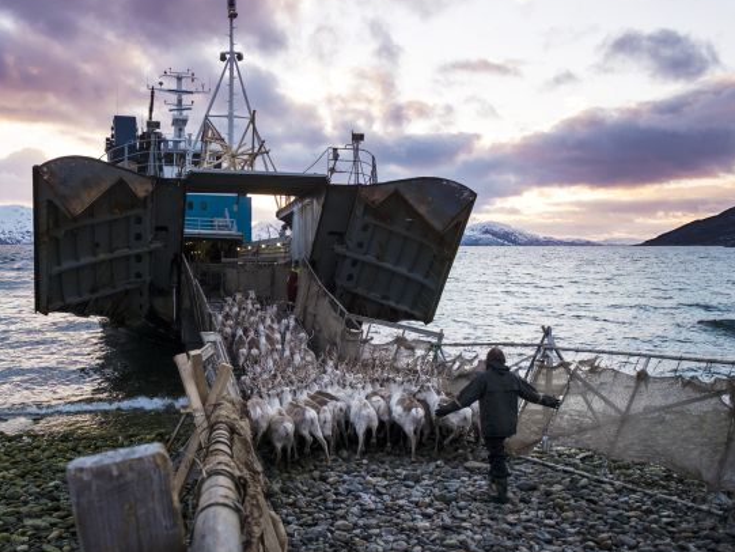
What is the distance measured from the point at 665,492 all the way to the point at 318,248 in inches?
431

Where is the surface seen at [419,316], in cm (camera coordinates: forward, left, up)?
(1791, -144, -113)

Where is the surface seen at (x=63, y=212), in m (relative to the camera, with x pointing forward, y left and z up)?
(13.56, 6.73, 1.40)

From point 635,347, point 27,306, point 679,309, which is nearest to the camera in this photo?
point 635,347

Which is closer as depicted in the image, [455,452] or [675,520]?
[675,520]

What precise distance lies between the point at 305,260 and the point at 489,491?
10.6 meters

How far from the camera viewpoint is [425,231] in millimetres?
16845

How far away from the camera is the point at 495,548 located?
590cm

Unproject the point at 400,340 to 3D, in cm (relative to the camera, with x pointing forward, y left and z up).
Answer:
(1221, -62, -124)

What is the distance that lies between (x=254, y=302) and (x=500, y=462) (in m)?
10.3

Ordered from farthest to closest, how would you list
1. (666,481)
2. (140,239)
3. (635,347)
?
(635,347), (140,239), (666,481)

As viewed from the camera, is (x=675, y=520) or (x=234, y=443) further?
(x=675, y=520)

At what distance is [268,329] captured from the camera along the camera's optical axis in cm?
1399

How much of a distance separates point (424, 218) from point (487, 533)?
435 inches

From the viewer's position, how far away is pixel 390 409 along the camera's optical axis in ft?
29.1

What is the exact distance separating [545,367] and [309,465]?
12.1 ft

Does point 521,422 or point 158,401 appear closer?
point 521,422

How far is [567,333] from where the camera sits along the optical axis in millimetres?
39075

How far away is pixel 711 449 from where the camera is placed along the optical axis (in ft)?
22.7

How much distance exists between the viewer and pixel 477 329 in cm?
4084

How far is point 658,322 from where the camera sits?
44.1 metres

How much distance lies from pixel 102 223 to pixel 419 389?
30.1 ft

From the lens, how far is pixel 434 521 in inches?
255
